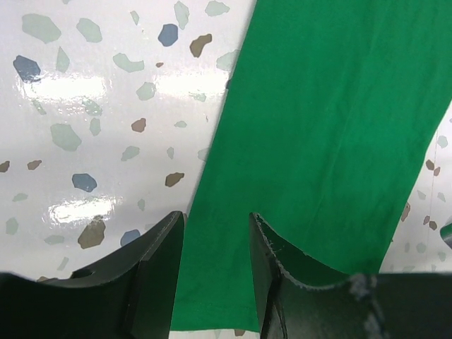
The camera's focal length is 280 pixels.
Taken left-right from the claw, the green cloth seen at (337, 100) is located 9.9 cm to the right.
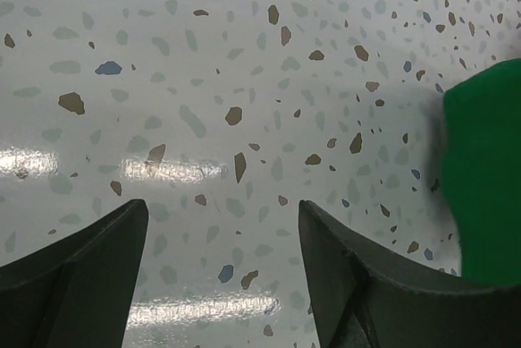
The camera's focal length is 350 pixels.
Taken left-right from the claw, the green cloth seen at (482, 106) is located 25.2 cm to the right.
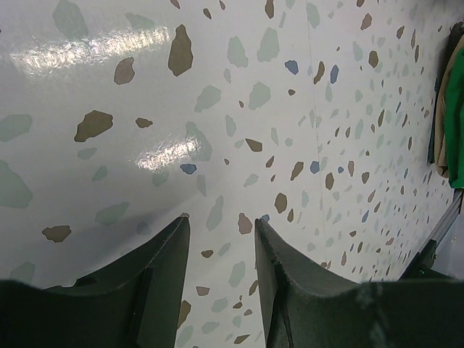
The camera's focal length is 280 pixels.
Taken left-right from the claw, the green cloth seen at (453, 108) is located 32.0 cm to the right.
